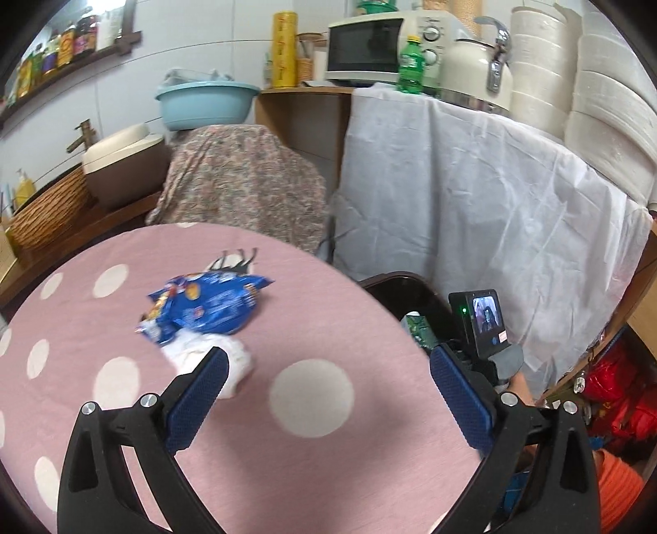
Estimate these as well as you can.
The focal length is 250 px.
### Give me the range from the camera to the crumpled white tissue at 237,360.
Somewhere near 18.5 cm.

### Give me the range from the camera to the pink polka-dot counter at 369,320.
Somewhere near 25.1 cm.

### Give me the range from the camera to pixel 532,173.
Somewhere near 30.2 cm.

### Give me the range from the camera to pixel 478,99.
Somewhere near 33.1 cm.

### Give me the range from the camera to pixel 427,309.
Somewhere near 52.4 cm.

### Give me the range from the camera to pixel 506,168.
Somewhere near 33.7 cm.

